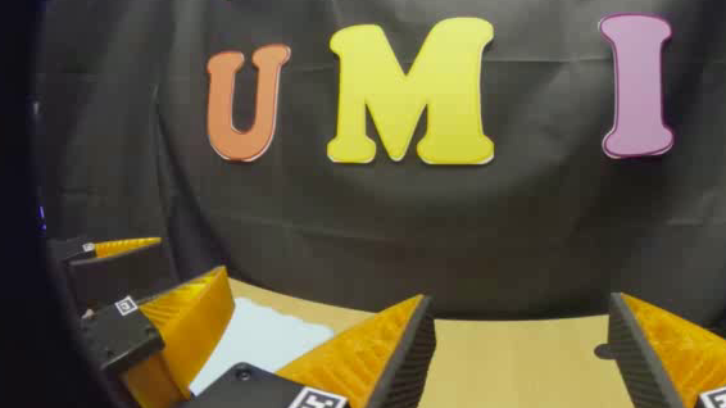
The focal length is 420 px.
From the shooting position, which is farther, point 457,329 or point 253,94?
point 253,94

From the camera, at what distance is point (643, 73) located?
0.579 metres

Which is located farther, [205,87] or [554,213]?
[205,87]

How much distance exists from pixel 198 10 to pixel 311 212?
76.8 centimetres

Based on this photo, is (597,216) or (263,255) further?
(263,255)

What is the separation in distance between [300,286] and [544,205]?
60.7 cm

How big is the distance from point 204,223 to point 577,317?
970 mm

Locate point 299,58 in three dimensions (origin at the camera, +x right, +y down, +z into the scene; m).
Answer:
(-0.170, -0.369, 0.904)

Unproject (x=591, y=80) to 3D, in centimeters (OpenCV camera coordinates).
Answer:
(40.7, -25.2, 61.6)

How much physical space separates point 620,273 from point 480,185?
0.353 metres

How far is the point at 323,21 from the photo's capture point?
86.4cm

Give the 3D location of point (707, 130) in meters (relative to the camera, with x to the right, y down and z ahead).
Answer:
(0.668, -0.145, 0.576)

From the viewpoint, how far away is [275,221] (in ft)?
3.215

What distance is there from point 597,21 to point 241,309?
1.045 metres

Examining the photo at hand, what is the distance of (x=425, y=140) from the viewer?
0.767 meters

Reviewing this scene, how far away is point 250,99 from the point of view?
0.974 meters

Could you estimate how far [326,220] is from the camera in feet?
2.956

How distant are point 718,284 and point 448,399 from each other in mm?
627

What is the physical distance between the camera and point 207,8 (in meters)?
1.030

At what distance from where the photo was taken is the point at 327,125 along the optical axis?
87.1 centimetres

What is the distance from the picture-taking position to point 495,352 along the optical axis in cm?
65.8
